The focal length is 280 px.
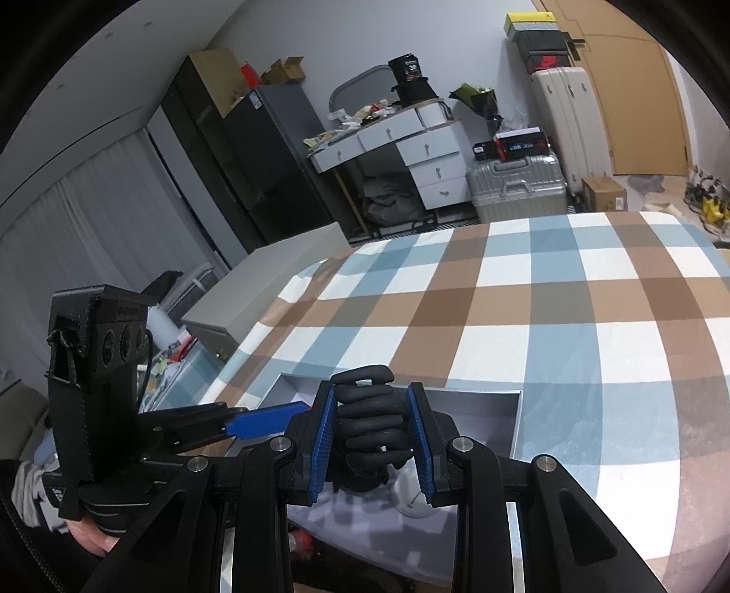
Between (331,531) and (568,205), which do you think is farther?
(568,205)

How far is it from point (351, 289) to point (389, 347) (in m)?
0.162

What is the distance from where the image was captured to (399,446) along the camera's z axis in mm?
114

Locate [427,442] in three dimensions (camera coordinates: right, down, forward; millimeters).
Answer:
(17, 39, 80)

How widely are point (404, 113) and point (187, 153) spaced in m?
2.263

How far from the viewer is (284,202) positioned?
2.005 metres

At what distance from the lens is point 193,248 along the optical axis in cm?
283.1

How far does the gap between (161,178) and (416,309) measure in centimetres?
356.0

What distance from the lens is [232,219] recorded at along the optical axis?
2461 mm

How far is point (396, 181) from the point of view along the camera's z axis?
1.773m

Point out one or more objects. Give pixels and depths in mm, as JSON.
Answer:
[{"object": "pale round disc", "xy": [413, 495], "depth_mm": 151}]

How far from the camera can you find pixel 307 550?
13.7 cm

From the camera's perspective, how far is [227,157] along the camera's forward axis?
191.8 centimetres

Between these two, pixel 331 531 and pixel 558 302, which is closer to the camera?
pixel 331 531

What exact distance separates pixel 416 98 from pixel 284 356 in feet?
5.079

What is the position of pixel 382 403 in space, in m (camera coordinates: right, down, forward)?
(0.004, 0.033, 0.104)

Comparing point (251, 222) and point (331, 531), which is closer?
point (331, 531)

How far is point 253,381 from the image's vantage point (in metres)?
0.347
